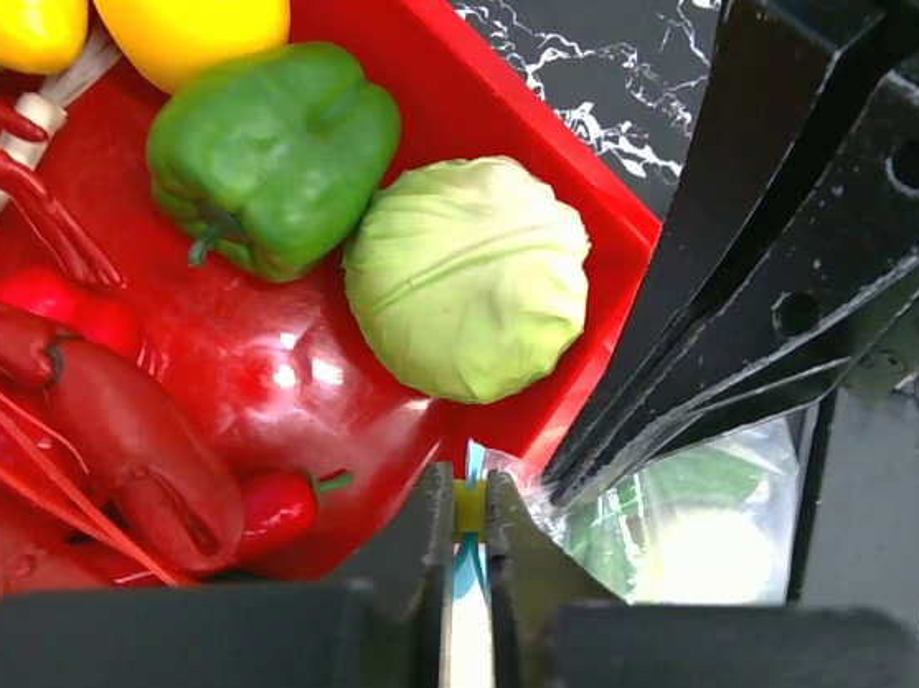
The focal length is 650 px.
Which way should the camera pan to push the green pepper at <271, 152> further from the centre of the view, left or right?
right
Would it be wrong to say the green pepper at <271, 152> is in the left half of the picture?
no
